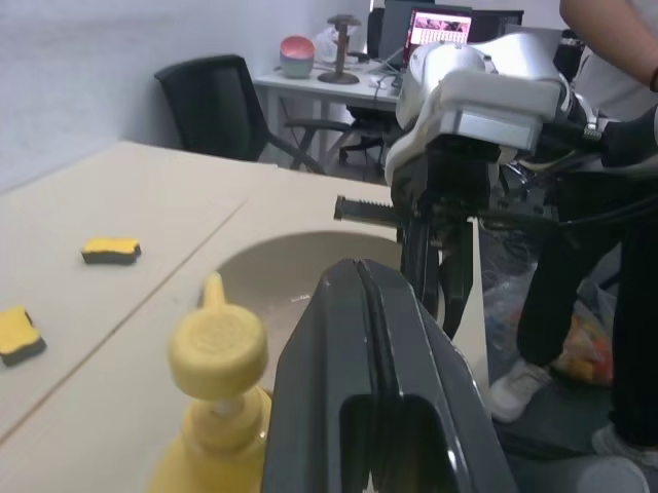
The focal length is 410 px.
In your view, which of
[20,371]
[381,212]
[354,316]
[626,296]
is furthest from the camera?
[626,296]

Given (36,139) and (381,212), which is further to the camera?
(36,139)

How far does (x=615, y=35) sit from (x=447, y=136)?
2.645ft

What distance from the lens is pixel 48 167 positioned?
706 millimetres

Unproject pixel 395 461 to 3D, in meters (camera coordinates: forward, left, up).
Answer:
(0.063, -0.010, -0.033)

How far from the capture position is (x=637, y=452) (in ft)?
3.031

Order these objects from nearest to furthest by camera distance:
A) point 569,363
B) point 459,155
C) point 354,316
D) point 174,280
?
point 354,316 < point 459,155 < point 174,280 < point 569,363

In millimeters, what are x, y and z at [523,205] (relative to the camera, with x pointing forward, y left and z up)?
(214, -104, 22)

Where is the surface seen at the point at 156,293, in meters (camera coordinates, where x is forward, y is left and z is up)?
(0.437, 0.186, -0.049)

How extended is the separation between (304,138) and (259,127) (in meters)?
0.153

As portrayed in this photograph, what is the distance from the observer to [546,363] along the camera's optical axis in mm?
1030

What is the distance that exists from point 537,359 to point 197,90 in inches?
42.59

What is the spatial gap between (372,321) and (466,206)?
149 mm

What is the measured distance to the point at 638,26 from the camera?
2.316 ft

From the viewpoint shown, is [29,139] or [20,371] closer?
[20,371]

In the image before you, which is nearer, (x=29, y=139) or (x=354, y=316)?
(x=354, y=316)

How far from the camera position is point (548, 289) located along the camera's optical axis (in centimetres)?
93.2

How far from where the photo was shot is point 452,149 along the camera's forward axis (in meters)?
0.186

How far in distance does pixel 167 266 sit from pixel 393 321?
461mm

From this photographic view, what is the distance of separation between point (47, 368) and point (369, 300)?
1.266 feet

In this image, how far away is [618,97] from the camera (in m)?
0.838

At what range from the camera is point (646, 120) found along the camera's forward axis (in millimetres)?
276

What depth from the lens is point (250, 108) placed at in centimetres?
115.1
